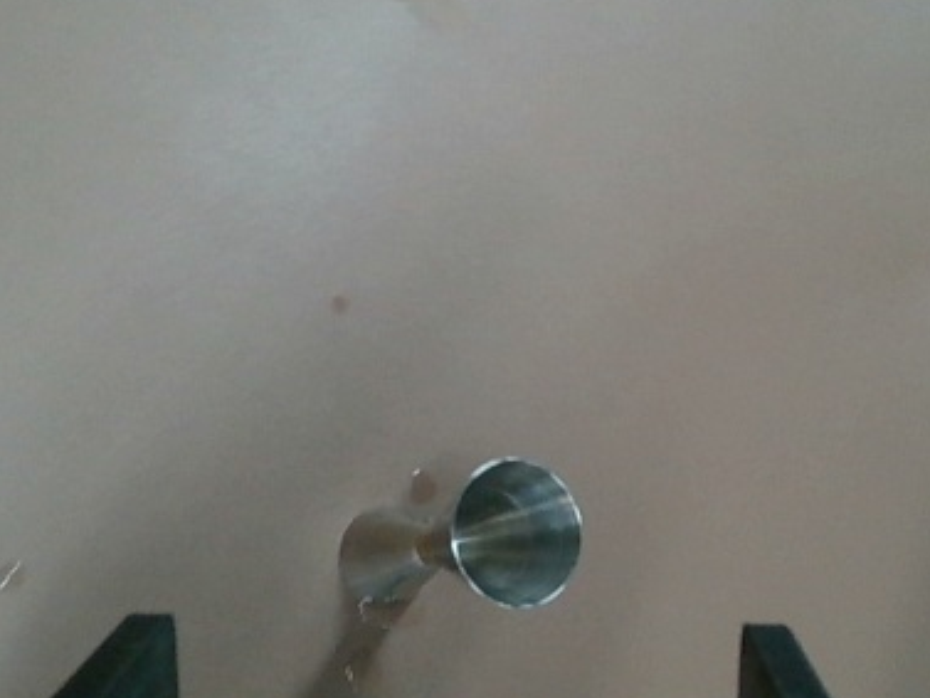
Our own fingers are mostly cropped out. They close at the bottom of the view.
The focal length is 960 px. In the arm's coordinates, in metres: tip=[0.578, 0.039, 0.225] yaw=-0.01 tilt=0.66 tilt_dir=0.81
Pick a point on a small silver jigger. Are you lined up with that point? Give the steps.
Small silver jigger: at (514, 526)
Going straight down, the gripper lands at: (204, 679)
Offset right in the picture: about 0.079 m
Offset up in the picture: about 0.047 m
Picture right, in the arm's axes = (cos(yaw), sin(yaw)) = (cos(-0.01), sin(-0.01)) = (1.000, -0.010)
Picture up, in the arm's axes = (-sin(yaw), cos(yaw)) = (0.010, 1.000)
Move = offset right * picture right + offset up * picture up = 0.079 * (1.000, -0.010) + 0.047 * (0.010, 1.000) = (0.079, 0.046) m
Goal = tip + move = (0.578, 0.039) + (0.079, 0.046) = (0.657, 0.085) m
Distance to move = sqrt(0.079^2 + 0.046^2) = 0.091 m
Lined up (within 0.02 m)? 0.091 >= 0.02, so no
